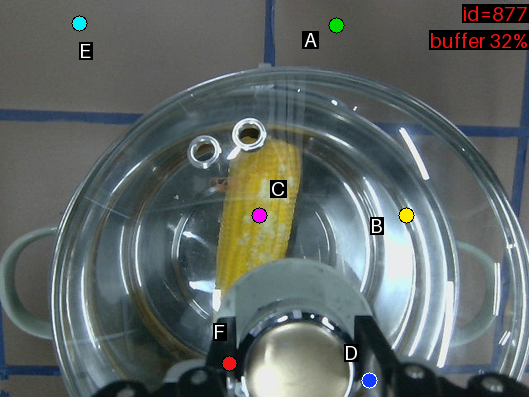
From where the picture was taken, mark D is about 13.5 cm away.
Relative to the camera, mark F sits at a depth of 13.0 cm.
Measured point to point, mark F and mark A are 30.3 cm apart.
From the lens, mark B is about 24.2 cm away.
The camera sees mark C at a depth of 25.8 cm.
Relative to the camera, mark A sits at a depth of 33.8 cm.
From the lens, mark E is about 32.7 cm away.
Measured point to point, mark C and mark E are 23.3 cm apart.
